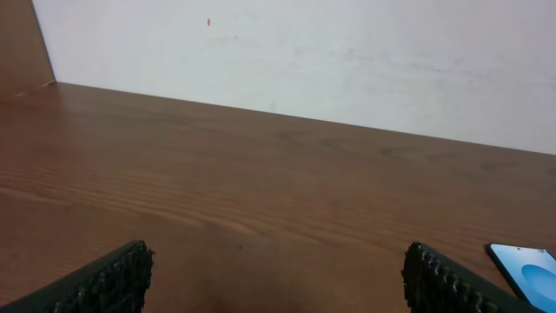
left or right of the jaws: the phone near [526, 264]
Right, judging by the image.
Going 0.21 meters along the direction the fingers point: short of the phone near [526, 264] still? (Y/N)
N
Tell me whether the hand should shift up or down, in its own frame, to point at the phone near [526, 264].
It's down.
